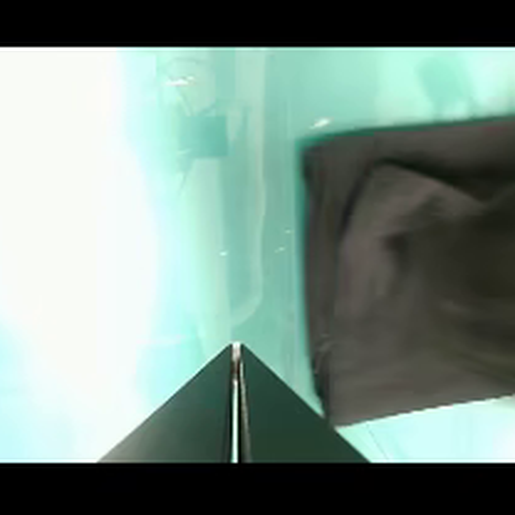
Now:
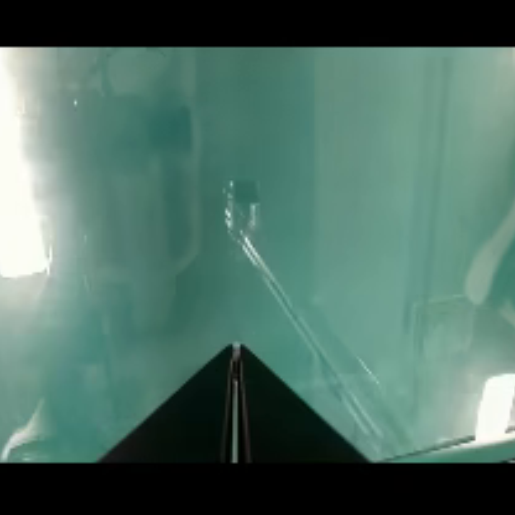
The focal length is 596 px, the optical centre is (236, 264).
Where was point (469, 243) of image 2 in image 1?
out of view
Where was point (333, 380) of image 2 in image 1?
out of view
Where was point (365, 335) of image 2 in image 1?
out of view
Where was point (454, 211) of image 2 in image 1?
out of view
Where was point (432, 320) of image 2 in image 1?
out of view
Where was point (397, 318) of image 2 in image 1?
out of view
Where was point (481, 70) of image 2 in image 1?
out of view
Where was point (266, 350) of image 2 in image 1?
out of view
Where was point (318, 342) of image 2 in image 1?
out of view
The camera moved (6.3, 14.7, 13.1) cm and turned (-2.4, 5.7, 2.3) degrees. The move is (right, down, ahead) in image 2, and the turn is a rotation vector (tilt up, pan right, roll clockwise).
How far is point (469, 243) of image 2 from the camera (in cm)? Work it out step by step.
Match in image 1: out of view, so can't triangulate
Depth ~ 34.2 cm
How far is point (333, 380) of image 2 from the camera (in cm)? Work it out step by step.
Match in image 1: out of view, so can't triangulate
Depth ~ 36.0 cm
